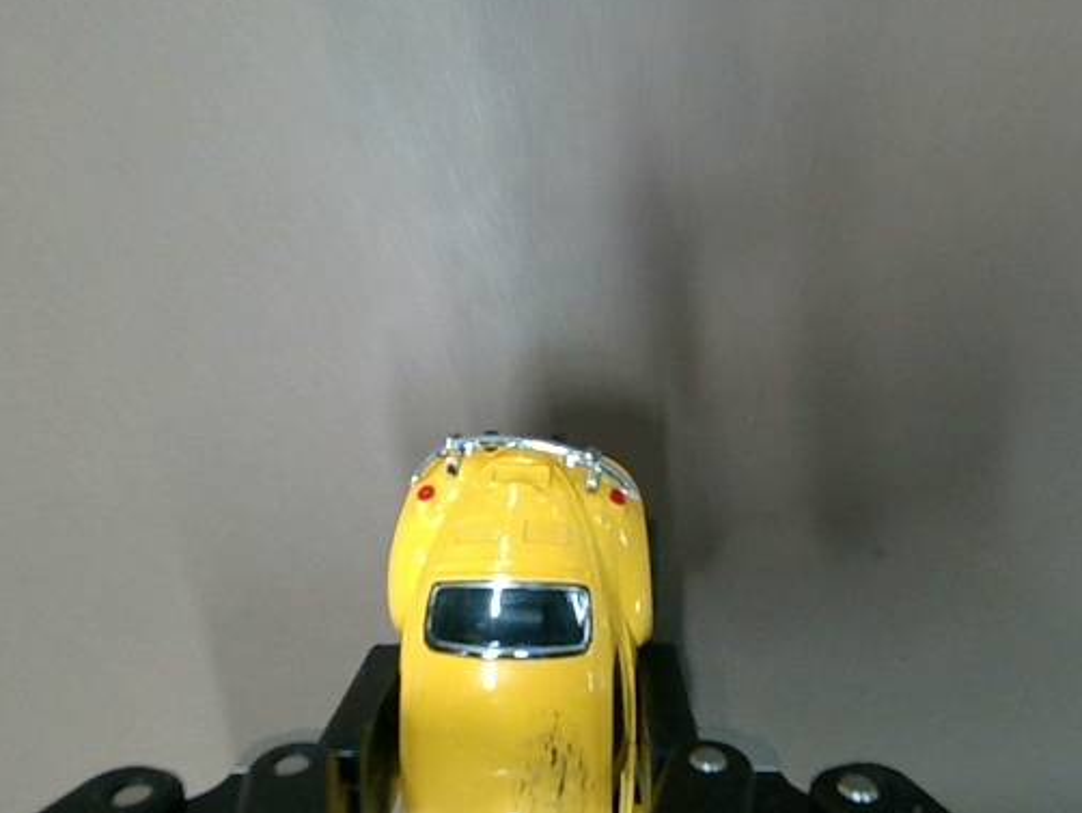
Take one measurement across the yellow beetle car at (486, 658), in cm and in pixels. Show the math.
Actual span ≈ 3.7 cm
Endpoints: (401, 658), (634, 658)
Span in the image = 634 − 401 = 233 px
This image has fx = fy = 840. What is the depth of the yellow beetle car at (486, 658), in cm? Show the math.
Depth = focal length × actual span / span in the image = 840 × 3.7 / 233 = 13.3 cm
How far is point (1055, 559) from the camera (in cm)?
19.3
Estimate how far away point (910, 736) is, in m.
0.206
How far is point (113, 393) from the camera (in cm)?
20.1
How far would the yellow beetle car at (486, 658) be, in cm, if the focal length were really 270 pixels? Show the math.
Depth = focal length × actual span / span in the image = 270 × 3.7 / 233 = 4.3 cm
